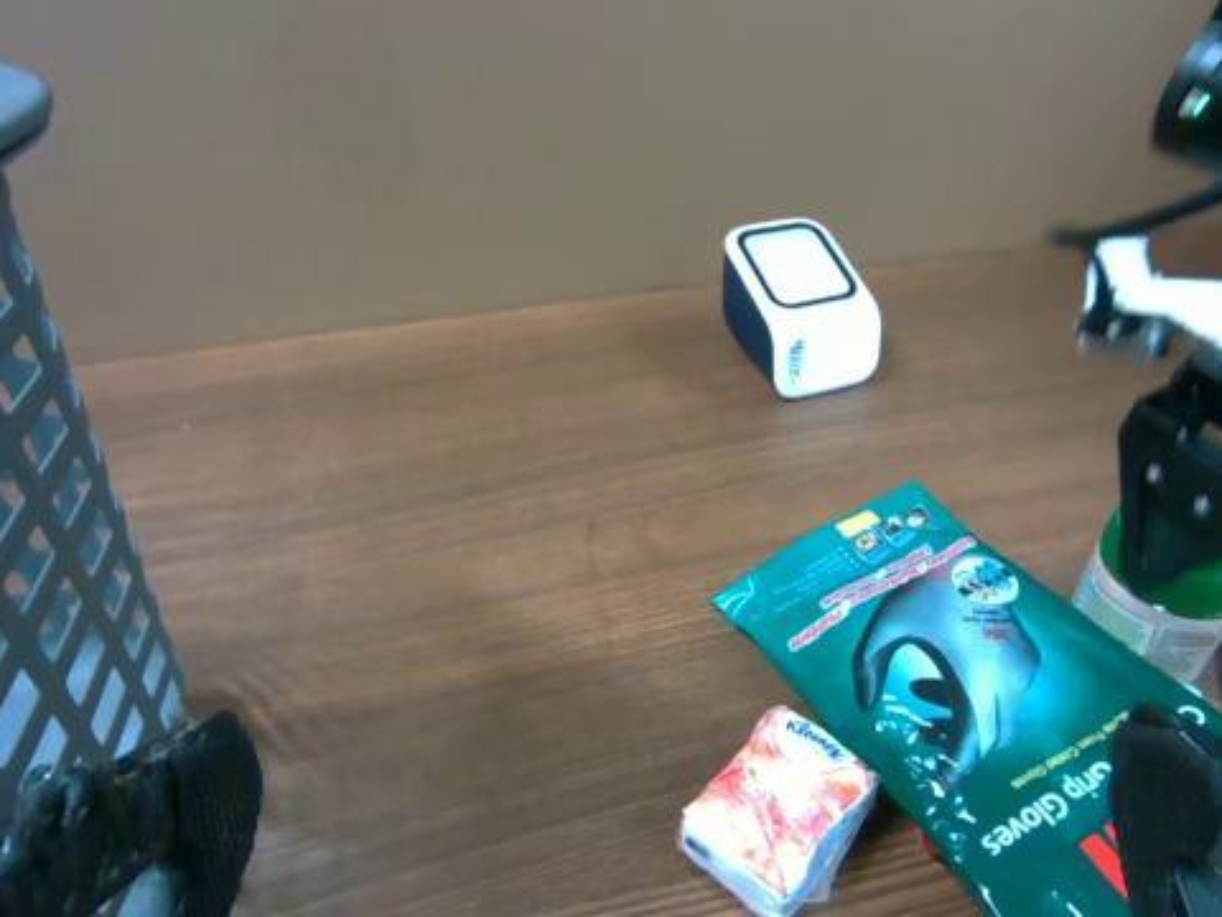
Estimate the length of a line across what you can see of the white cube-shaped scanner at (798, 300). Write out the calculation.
Physical size ≈ 13.4 cm
Edges: (779, 223), (821, 391)
Apparent size = √((821 - 779)² + (391 - 223)²) = 173 px
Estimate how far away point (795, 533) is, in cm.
49.8
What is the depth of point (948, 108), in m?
0.71
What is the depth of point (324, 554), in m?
0.48
